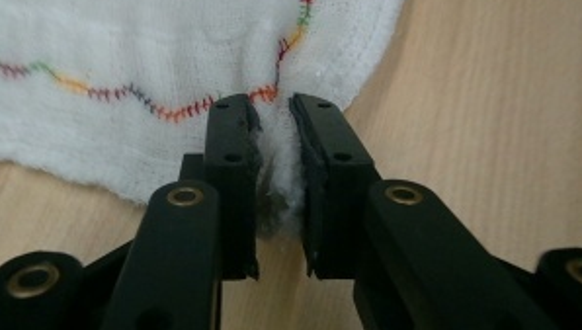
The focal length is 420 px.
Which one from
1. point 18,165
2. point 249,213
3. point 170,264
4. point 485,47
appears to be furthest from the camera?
point 485,47

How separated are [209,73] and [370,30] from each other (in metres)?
0.05

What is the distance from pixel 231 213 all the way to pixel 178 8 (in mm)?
77

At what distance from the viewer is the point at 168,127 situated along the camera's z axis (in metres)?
0.11

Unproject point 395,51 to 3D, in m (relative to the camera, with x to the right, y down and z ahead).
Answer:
(0.030, -0.034, 0.128)

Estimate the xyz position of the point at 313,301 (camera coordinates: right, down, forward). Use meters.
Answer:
(0.005, 0.035, 0.112)

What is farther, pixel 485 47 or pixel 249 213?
pixel 485 47

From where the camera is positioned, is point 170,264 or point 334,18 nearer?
point 170,264

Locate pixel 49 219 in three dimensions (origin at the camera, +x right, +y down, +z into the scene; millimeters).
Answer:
(-63, 14, 103)

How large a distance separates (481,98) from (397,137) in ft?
0.09

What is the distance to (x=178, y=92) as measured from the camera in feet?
0.38

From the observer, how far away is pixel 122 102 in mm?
117

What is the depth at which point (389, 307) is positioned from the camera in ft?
0.25

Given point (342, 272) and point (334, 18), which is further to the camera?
point (334, 18)

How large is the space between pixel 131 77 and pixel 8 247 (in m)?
0.06

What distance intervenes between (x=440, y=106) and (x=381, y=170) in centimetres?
2.7

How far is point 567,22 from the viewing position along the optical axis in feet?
0.45

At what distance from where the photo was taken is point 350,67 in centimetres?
11.8

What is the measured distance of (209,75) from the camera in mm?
118

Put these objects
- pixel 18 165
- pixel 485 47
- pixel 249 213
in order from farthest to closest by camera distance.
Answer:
pixel 485 47 > pixel 18 165 > pixel 249 213

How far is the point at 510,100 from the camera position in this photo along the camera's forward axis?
0.13 m

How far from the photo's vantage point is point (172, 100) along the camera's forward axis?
4.50 inches
